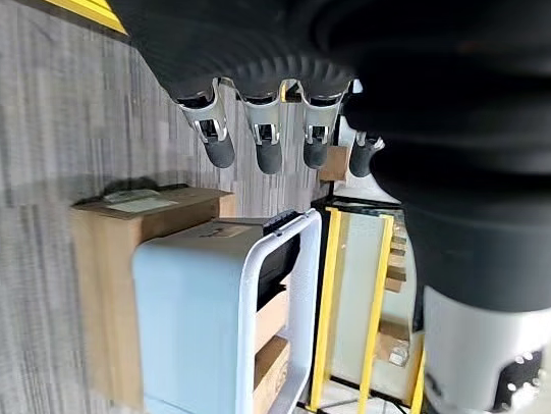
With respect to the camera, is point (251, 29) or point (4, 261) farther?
point (4, 261)

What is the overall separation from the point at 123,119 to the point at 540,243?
766 mm

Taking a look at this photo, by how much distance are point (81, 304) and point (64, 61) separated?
0.45 m

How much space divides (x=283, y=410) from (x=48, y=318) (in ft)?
1.78

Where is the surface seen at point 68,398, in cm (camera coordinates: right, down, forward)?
(-43.8, 40.5, 65.2)

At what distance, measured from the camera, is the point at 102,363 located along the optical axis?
2.153ft

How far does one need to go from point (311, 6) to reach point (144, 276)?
571mm

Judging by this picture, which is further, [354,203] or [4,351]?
[354,203]

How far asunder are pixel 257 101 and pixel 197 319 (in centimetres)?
44.7

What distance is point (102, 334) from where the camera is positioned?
0.64 m

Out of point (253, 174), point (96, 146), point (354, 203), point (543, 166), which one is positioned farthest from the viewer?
point (354, 203)

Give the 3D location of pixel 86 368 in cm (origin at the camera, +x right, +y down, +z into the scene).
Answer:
(-41.5, 35.5, 68.1)

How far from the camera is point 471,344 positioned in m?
0.06

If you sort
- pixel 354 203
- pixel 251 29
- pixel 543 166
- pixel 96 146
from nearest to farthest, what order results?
pixel 543 166 < pixel 251 29 < pixel 96 146 < pixel 354 203

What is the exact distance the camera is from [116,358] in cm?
63.1

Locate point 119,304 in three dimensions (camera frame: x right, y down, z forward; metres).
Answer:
(-0.293, 0.185, 0.596)

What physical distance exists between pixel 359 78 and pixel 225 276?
1.415 feet

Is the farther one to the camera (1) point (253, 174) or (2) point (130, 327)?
(1) point (253, 174)

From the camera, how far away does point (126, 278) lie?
0.57m

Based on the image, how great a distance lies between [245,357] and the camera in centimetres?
46.6

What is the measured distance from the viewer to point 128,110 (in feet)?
2.33

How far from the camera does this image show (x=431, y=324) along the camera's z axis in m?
0.07

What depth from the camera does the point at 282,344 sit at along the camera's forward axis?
735 mm
